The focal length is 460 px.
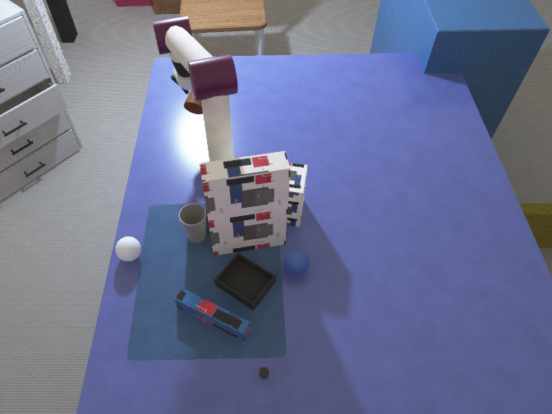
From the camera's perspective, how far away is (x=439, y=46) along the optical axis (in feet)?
5.48

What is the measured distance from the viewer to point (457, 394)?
3.469ft

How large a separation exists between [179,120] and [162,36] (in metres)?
0.47

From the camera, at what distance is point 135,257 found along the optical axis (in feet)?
3.98

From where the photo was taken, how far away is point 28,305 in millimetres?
1840

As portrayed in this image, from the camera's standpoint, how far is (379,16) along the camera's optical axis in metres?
2.37

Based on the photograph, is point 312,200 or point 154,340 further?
point 312,200

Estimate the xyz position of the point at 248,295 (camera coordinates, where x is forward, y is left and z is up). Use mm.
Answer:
(1184, 71, -226)

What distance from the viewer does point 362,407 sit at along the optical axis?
103.2 centimetres

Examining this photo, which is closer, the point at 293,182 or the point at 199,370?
the point at 199,370

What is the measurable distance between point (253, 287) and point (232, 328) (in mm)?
144

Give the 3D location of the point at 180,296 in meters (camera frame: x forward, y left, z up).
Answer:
(1.130, 0.236, -0.222)

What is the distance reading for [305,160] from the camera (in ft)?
4.86

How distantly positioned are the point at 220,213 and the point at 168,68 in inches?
35.18

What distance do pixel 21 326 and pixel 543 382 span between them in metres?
1.75

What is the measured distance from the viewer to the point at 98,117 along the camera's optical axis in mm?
2539

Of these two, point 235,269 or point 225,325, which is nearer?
point 225,325

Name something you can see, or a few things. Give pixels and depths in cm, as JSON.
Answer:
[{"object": "box", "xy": [246, 201], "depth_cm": 109.9}, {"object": "cup", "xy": [194, 217], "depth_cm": 127.5}, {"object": "ball", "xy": [296, 262], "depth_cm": 117.9}]
